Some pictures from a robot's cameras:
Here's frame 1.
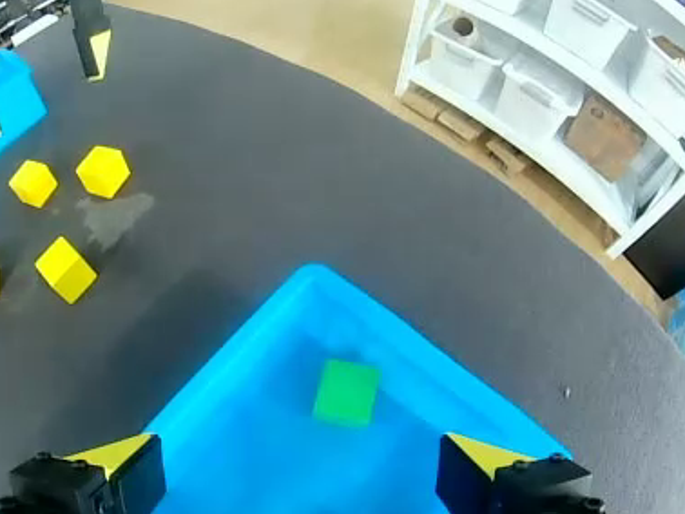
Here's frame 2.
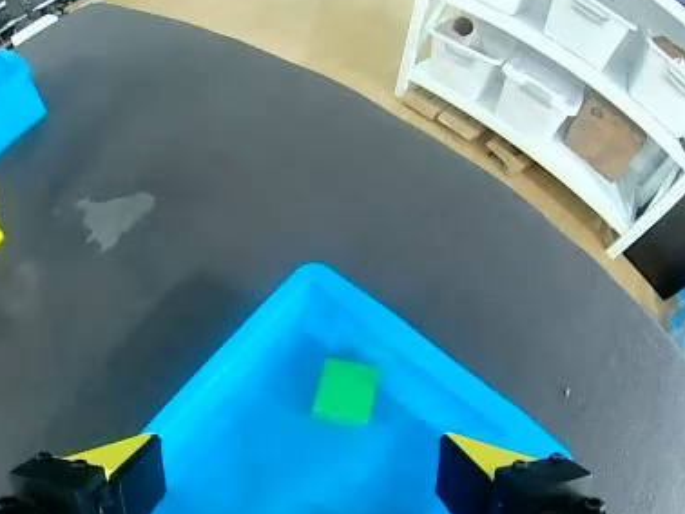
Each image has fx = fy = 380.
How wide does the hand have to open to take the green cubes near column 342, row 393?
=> 3.1 cm
